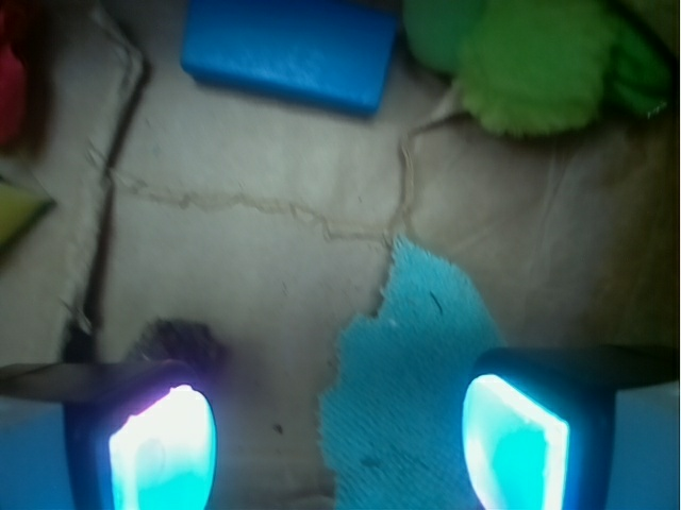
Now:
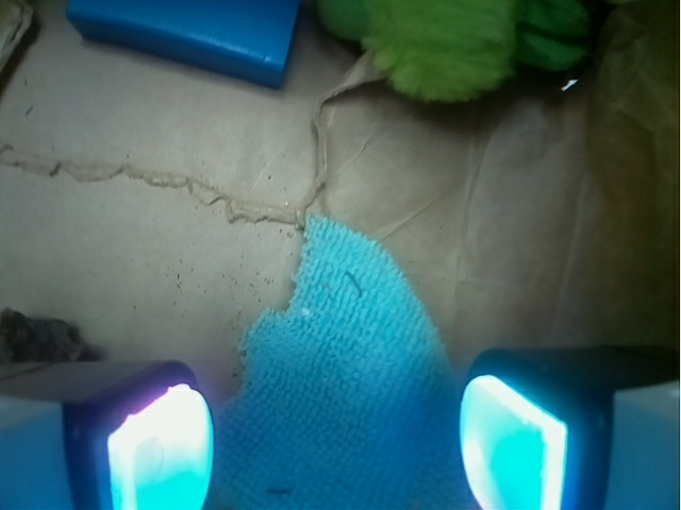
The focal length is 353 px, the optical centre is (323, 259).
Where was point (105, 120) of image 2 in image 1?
[221, 155]
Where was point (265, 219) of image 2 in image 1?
[356, 237]
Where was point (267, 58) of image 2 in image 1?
[363, 102]
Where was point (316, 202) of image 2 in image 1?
[402, 223]
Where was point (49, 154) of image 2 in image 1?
[177, 188]
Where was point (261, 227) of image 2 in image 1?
[352, 244]
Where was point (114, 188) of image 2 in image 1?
[232, 214]
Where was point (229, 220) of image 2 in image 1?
[325, 238]
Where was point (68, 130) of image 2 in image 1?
[191, 166]
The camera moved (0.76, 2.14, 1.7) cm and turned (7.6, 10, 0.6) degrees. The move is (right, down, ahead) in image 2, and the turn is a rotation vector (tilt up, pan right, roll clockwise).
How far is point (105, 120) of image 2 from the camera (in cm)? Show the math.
Same point in image 1: (221, 155)
Lens distortion: too large to triangulate
Depth by eye: about 9.9 cm
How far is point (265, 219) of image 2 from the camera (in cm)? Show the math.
Same point in image 1: (356, 237)
Lens distortion: small
With the camera's turn undone = (356, 237) rotated by (-7.6, -10, -0.6) degrees = (294, 284)
Shift in y = 284 - 219 = 65 px
Pixels from centre = 284 - 259 = 25 px
Depth = (focal length * move down - pixels from centre * move ahead) / shift = (353 * 2.14 - 25 * 1.7) / 65 = (755.42 - 42.5) / 65 = 712.92 / 65 = 11.0 cm
